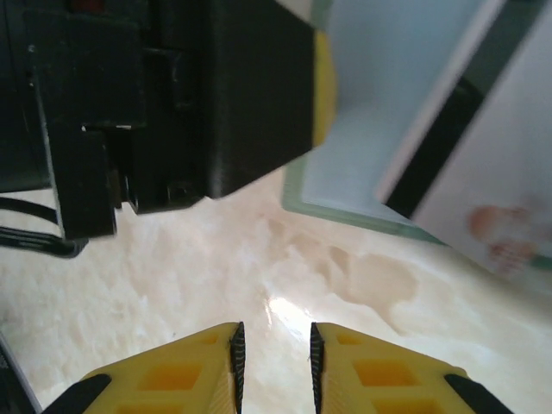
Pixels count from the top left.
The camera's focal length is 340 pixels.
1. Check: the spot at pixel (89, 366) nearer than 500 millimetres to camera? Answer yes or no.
yes
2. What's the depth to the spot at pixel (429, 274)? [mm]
132
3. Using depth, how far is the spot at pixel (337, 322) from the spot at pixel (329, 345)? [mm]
82
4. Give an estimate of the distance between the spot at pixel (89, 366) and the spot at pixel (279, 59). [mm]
282
